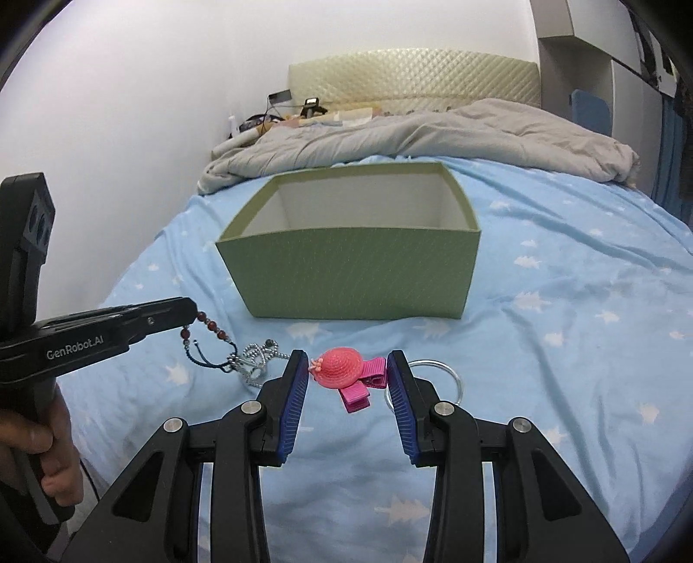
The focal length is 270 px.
What's the distance from my viewpoint to the spot at (279, 232) in centimetres? -> 21.9 centimetres, roughly.
Work out how far the spot at (282, 332) is from the spot at (351, 110). In centimetres, please. -> The distance is about 143.4 centimetres.
Which object, the spot at (278, 410) or the spot at (363, 115), has more distance to the camera? -> Probably the spot at (363, 115).
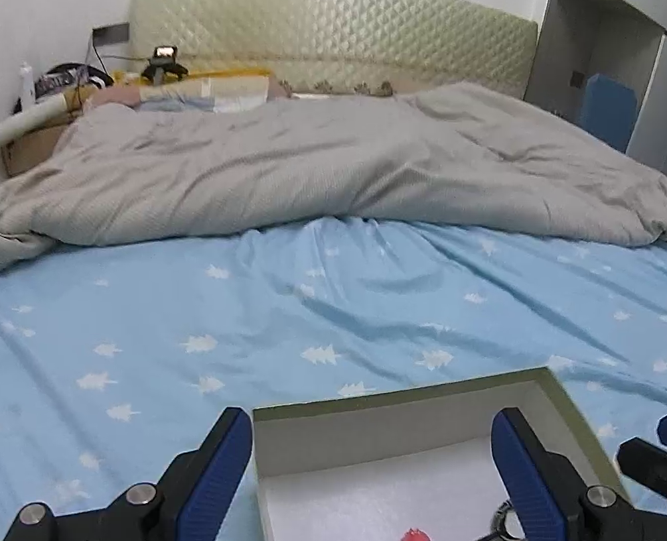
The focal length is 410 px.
What's the distance from my viewpoint to the spot at (64, 150) in centimetres? -> 81.0 centimetres, roughly.
Work out how far the spot at (188, 18) is from the spot at (502, 241). In centimetres, please. -> The distance is about 137.0 centimetres.
Which object, the spot at (666, 425) or the spot at (626, 128), has more distance to the camera? -> Probably the spot at (626, 128).
